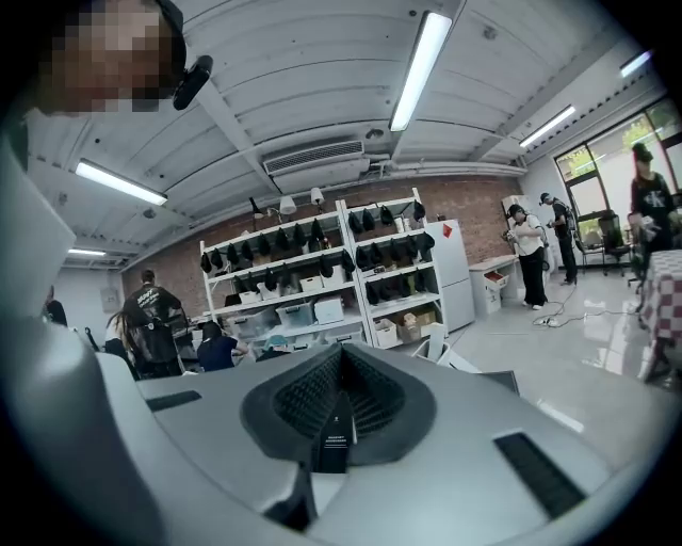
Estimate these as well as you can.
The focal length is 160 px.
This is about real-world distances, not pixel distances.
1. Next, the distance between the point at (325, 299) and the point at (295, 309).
A string stretched from the point at (325, 299) to the point at (295, 309) would measure 0.42 metres.
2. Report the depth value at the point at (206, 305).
The camera is separated from the point at (206, 305) by 2.65 metres.
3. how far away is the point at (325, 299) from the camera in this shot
Along the camera's viewing axis, the point at (325, 299) is 2.12 metres out.
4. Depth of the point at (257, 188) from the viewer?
The range from the camera to the point at (257, 188) is 2.57 metres.
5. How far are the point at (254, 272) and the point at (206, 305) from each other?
The distance separating the point at (254, 272) and the point at (206, 305) is roughly 1.88 metres.
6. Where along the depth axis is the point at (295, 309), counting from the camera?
From the viewpoint of this photo, the point at (295, 309) is 1.96 metres away.
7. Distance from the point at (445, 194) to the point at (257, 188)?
The point at (257, 188) and the point at (445, 194) are 3.61 metres apart.
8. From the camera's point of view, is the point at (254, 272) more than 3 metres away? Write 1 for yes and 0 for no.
0
